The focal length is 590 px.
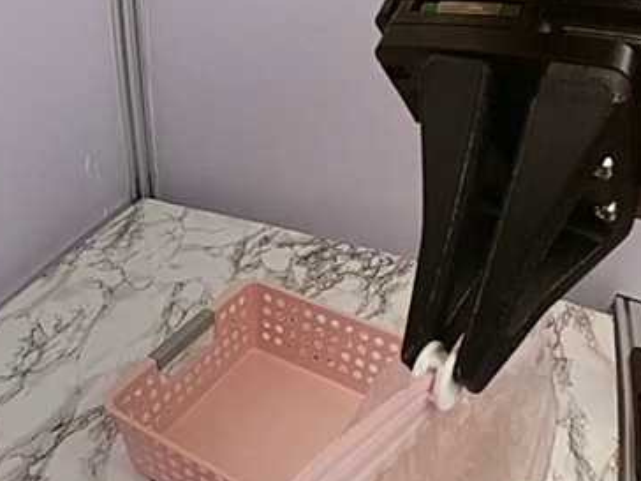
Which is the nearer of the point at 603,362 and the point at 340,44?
the point at 603,362

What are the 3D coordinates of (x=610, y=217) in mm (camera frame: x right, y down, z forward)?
(80, -8, 153)

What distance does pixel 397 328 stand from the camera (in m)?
0.66

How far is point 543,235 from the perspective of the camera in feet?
0.43

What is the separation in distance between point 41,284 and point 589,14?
0.70 m

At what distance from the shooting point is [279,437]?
1.668 feet

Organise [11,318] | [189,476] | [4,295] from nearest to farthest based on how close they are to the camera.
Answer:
1. [189,476]
2. [11,318]
3. [4,295]

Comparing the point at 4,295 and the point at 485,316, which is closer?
the point at 485,316

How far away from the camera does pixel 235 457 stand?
1.593ft

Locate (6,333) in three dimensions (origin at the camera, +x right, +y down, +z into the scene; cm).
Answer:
(-35.4, 10.0, 60.1)

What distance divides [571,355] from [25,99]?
71.4 cm

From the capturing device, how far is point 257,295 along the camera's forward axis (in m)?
0.58

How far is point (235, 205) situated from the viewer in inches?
34.81

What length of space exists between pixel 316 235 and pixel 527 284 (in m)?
0.72

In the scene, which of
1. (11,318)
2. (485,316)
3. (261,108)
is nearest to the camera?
(485,316)

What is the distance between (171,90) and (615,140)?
785 mm

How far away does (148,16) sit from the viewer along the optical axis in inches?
31.08

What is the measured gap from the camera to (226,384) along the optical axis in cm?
55.8

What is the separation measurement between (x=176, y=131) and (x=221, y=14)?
0.638 feet

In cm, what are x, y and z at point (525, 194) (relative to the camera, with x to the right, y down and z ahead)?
(4.7, -1.1, 13.1)

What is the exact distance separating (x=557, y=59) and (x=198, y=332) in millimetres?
437

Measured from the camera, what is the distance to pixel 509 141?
163 millimetres

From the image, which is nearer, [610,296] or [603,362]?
[603,362]
